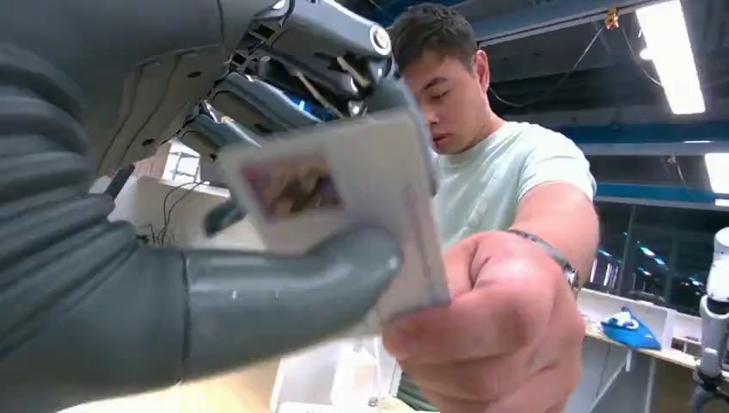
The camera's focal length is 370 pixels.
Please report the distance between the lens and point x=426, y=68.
Roughly 0.622 meters.

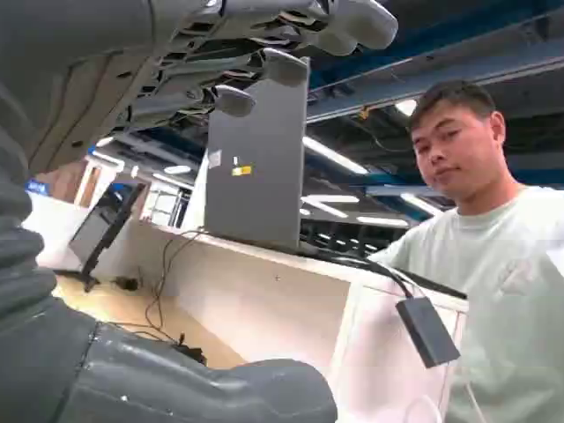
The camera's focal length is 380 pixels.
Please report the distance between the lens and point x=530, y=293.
Roughly 0.546 meters.

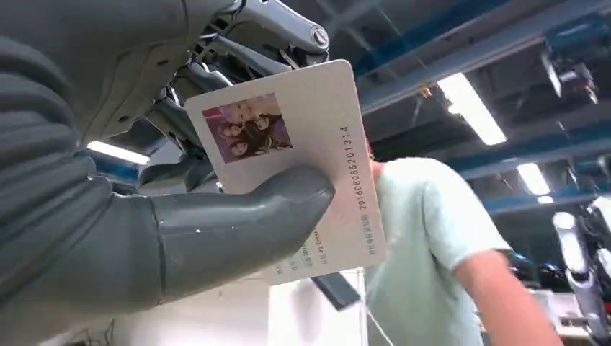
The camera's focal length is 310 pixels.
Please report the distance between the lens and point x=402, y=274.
Roughly 0.655 meters.

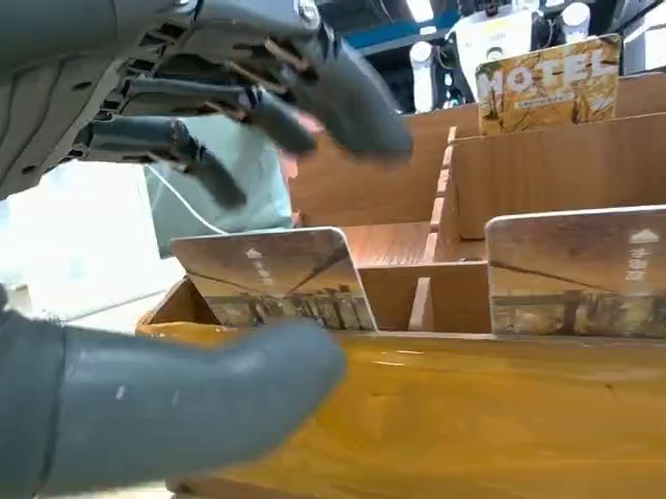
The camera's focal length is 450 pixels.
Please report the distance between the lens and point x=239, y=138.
Roughly 0.773 meters.

